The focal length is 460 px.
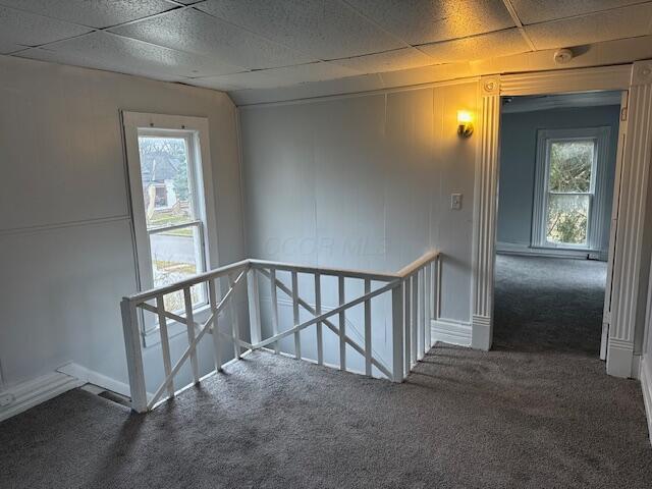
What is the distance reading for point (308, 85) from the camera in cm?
384

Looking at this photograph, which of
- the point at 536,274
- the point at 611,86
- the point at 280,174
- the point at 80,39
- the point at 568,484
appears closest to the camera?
the point at 568,484

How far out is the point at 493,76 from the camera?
10.3 feet

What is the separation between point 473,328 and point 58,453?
278 centimetres

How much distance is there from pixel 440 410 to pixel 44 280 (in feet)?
8.44

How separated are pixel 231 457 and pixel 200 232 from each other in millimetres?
2308

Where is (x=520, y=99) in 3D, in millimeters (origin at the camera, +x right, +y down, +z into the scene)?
(2712, -2029, 6430)

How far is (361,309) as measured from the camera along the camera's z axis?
410cm

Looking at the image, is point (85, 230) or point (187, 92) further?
point (187, 92)

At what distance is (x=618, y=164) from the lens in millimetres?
2912

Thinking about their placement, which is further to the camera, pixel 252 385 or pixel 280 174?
pixel 280 174

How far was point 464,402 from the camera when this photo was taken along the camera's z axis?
2.72 metres

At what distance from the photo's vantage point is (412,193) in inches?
144

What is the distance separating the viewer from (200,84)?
3.81 meters

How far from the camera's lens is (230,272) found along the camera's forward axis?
3291mm

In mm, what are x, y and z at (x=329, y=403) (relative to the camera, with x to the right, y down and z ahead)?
(21, 952, 2746)

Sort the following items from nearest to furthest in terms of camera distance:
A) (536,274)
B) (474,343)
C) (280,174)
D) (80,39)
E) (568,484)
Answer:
(568,484) < (80,39) < (474,343) < (280,174) < (536,274)

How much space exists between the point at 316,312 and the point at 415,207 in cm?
117

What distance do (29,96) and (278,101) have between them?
1950mm

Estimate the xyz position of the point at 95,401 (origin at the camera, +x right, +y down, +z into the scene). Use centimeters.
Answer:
(-142, 97, 283)

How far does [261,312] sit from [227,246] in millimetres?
808

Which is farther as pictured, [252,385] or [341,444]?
[252,385]

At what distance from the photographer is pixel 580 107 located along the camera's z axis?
21.6 ft
